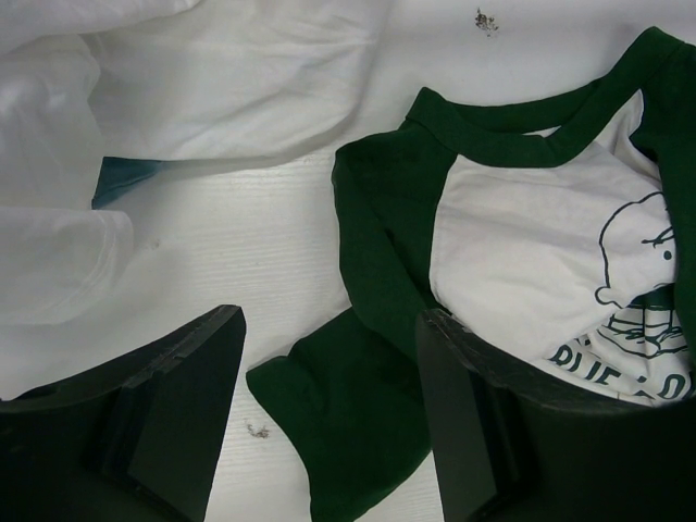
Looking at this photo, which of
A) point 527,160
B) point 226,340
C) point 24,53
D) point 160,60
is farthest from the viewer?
point 527,160

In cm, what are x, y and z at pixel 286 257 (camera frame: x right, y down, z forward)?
(-4.3, -0.8, 31.9)

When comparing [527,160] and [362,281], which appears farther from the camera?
[527,160]

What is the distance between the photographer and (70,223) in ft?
0.620

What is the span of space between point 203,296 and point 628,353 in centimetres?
30.6

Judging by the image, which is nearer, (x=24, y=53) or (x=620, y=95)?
(x=24, y=53)

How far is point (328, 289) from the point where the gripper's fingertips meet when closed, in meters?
0.174

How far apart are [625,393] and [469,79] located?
27.4cm

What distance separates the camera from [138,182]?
0.306m

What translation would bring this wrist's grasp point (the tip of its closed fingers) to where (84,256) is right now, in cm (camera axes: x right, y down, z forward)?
(-12.0, -2.3, 5.5)

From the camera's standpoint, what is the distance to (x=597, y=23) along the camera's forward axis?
32.8 cm

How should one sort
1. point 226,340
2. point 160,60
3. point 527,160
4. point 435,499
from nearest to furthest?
1. point 226,340
2. point 160,60
3. point 527,160
4. point 435,499

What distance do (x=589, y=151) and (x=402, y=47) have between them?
0.532 ft

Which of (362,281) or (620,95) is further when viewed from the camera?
(620,95)

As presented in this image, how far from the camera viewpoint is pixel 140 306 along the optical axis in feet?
1.023

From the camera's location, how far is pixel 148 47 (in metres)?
0.250

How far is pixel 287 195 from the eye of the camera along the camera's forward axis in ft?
1.038

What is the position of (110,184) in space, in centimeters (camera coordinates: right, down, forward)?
(-15.9, -5.7, 28.8)

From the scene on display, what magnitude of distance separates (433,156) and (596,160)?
0.395 ft

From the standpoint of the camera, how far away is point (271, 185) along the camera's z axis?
0.315 meters

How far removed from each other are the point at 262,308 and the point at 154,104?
15.4 centimetres

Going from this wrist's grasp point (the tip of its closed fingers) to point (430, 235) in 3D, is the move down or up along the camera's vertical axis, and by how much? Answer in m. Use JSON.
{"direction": "up", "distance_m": 0.038}

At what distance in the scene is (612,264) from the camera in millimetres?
255

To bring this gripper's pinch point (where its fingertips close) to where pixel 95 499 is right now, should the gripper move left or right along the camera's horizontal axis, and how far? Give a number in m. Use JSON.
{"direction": "left", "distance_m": 0.034}

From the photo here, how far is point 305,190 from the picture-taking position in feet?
1.041

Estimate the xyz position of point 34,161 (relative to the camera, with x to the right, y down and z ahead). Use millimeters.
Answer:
(-132, -45, 180)

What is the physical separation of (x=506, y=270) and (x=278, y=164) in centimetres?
17.6
